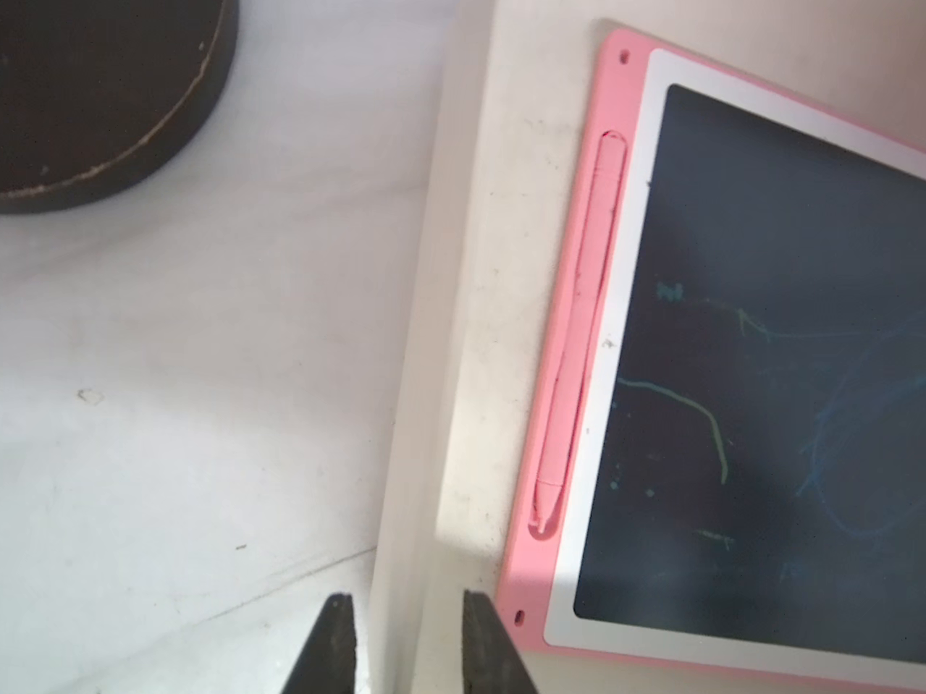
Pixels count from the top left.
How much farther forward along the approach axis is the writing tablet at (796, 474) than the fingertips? 5.9cm
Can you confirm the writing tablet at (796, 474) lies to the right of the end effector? yes
